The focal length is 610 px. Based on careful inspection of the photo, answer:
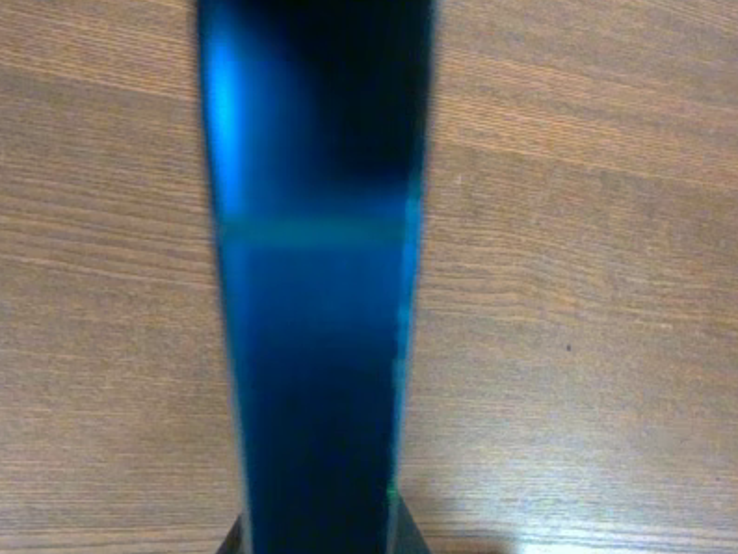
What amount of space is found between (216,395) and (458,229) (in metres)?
0.179

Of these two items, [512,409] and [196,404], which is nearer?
[196,404]

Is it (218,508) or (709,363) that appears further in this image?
(709,363)

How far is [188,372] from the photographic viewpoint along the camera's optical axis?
33.9cm

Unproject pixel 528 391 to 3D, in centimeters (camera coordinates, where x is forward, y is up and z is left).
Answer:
(39.7, -7.5, -10.4)

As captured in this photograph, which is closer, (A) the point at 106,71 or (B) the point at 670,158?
(A) the point at 106,71

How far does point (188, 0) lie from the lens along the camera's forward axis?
0.341 meters

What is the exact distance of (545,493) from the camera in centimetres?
40.0

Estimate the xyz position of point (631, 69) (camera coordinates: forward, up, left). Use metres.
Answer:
(0.421, 0.143, -0.180)

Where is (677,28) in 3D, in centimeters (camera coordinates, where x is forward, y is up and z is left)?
(43.2, 17.5, -21.8)

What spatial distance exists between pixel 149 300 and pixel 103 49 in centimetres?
14.1

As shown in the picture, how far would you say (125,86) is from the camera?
331 mm

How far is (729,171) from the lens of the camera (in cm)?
44.4

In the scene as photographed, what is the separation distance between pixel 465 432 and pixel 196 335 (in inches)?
7.00

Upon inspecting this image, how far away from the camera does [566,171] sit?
406 millimetres

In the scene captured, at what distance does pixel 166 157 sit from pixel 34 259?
0.090m

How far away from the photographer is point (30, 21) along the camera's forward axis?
317 millimetres

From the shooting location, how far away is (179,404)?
33.7 cm

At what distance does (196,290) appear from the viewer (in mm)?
341

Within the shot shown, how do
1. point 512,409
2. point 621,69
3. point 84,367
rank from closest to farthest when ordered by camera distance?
1. point 84,367
2. point 512,409
3. point 621,69

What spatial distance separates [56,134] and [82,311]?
0.097 m

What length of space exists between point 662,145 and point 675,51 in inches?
2.71

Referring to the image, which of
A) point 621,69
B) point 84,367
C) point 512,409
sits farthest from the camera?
point 621,69
